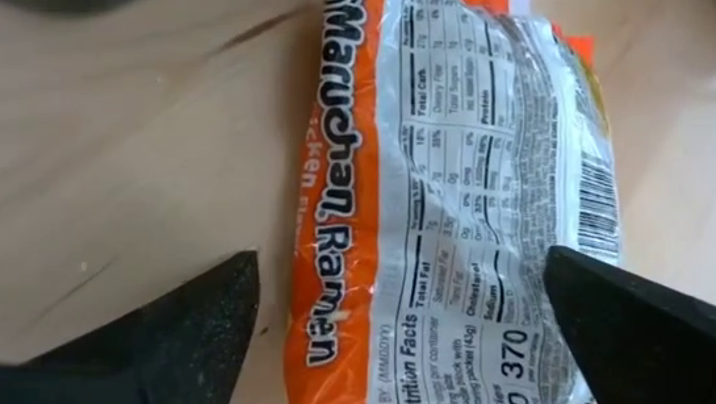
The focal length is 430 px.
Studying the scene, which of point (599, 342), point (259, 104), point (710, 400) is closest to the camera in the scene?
point (710, 400)

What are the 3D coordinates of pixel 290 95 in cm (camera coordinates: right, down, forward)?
(-1.7, -2.7, 10.8)

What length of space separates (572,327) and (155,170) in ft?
0.315

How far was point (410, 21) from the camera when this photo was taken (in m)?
0.111

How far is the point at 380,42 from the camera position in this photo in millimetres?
107

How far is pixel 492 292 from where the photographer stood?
104 millimetres

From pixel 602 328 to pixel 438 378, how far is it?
38mm

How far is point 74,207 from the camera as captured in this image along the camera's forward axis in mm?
84

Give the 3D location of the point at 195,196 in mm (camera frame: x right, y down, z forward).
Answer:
(-37, -1, 95)

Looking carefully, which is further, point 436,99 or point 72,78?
point 436,99

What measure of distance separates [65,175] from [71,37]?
0.029m

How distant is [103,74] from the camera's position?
88 millimetres

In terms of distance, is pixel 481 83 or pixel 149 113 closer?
pixel 149 113

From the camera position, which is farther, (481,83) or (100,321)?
(481,83)

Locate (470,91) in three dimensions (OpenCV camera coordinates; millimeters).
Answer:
(30, -29, 112)

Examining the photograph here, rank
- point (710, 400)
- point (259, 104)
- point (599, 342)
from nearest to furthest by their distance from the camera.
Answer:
point (710, 400) → point (599, 342) → point (259, 104)

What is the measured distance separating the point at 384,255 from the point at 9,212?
7.7cm

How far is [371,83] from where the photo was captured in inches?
4.13

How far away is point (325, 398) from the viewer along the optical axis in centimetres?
9.4

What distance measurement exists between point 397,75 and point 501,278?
0.057 m

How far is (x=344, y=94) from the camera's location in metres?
0.102

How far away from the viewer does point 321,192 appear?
101 millimetres

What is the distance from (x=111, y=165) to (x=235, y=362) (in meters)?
0.049
